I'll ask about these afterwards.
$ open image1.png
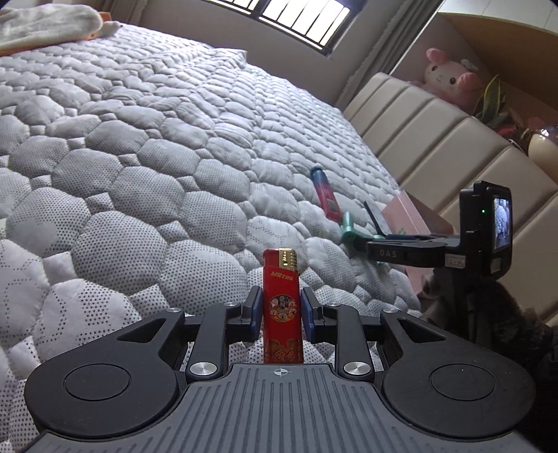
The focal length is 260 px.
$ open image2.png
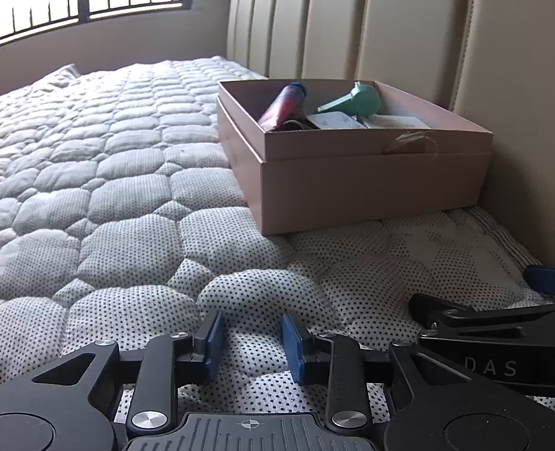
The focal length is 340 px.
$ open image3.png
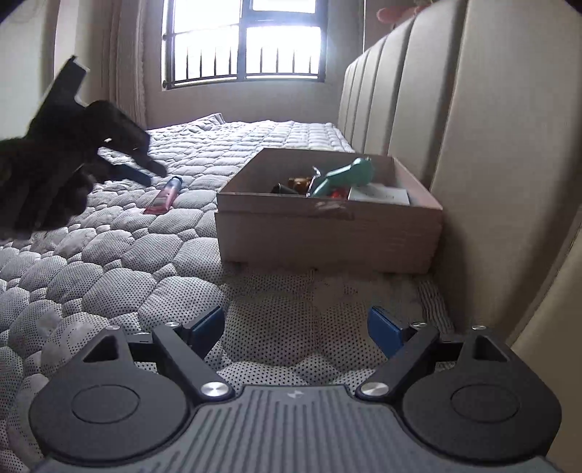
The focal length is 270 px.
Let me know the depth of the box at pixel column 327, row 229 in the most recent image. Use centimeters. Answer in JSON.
{"estimate_cm": 22.8}
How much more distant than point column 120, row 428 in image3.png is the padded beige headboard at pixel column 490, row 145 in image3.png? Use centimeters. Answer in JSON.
{"estimate_cm": 11.9}
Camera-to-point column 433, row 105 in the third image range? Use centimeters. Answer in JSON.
{"estimate_cm": 25.2}
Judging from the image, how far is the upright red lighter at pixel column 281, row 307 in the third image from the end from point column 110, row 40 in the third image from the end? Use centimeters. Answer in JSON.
{"estimate_cm": 93.7}
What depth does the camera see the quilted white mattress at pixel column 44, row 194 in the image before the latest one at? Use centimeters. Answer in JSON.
{"estimate_cm": 26.2}
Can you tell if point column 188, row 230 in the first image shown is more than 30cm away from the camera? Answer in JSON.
{"estimate": false}
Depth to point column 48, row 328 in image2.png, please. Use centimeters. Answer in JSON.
{"estimate_cm": 13.9}
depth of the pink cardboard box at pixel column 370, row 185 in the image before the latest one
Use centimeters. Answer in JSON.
{"estimate_cm": 22.5}
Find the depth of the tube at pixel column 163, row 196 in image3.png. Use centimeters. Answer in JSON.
{"estimate_cm": 38.1}
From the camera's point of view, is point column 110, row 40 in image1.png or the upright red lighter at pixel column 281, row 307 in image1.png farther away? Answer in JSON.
{"estimate": "point column 110, row 40 in image1.png"}
